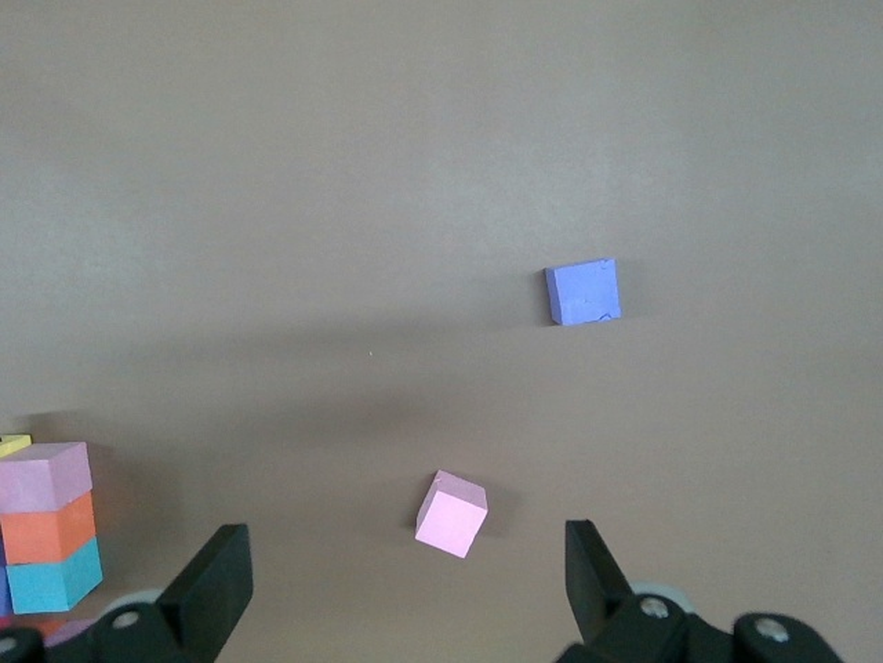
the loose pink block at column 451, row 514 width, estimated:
6.7 centimetres.
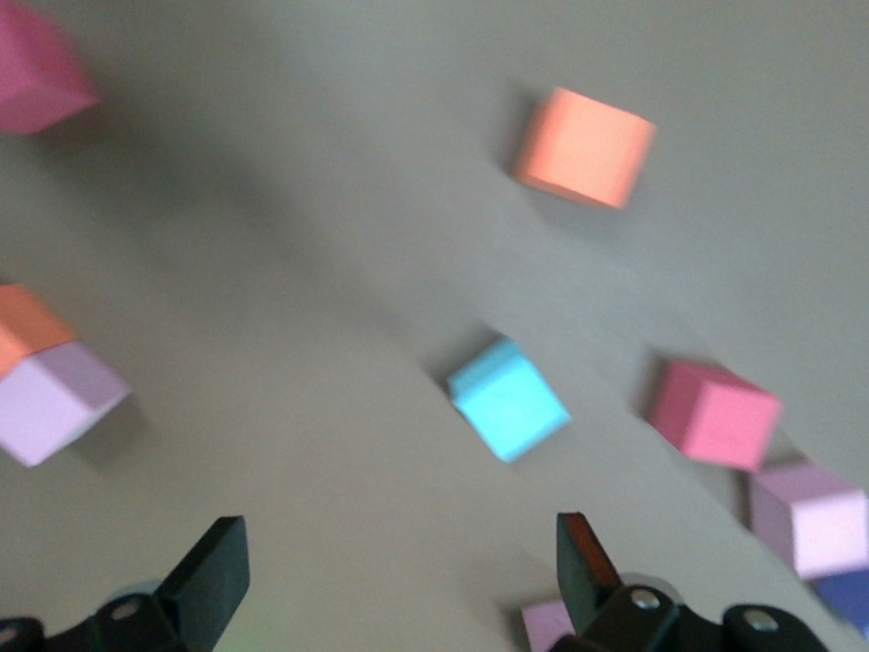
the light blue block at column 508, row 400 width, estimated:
6.3 centimetres.
